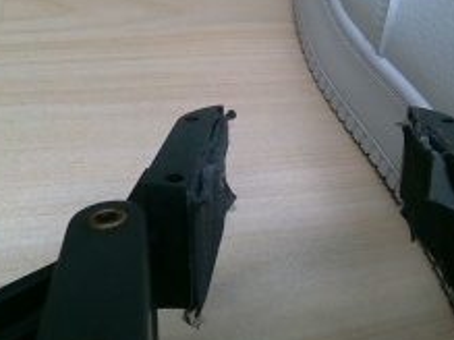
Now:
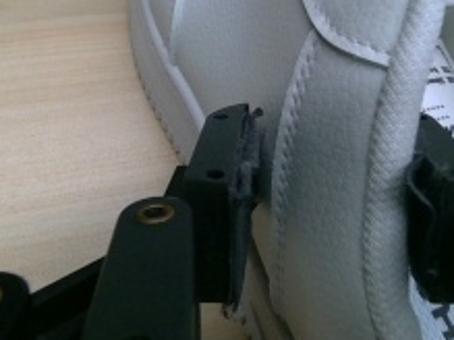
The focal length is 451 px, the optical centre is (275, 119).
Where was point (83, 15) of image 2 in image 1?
[253, 22]
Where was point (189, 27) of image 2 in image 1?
[406, 15]
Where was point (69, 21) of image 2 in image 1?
[241, 27]
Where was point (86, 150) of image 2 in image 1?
[274, 146]
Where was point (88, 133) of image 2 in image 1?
[274, 130]
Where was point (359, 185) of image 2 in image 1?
out of view
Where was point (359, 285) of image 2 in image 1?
out of view
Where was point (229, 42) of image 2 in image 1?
out of view
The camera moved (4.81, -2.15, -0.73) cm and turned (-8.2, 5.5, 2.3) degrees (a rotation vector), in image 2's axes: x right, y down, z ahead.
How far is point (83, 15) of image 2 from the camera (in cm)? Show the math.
In image 1: (253, 22)
Lens distortion: small
Corrected for the turn = (253, 22) rotated by (8.2, -5.5, -2.3) degrees = (202, -48)
Parallax in x = 202 - 83 = 119 px
Pixels from centre = 202 - 275 = -73 px
Depth = (focal length * move right - pixels from centre * move ahead) / parallax = (451 * 4.81 - (-73) * (-0.73)) / 119 = (2169.31 - 53.29) / 119 = 2116.02 / 119 = 17.8 cm
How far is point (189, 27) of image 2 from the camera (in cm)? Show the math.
In image 1: (406, 15)
Lens distortion: small
Corrected for the turn = (406, 15) rotated by (8.2, -5.5, -2.3) degrees = (359, -57)
Parallax in x = 359 - 189 = 170 px
Pixels from centre = 359 - 275 = 84 px
Depth = (focal length * move right - pixels from centre * move ahead) / parallax = (451 * 4.81 - 84 * (-0.73)) / 170 = (2169.31 - (-61.32)) / 170 = 2230.63 / 170 = 13.1 cm
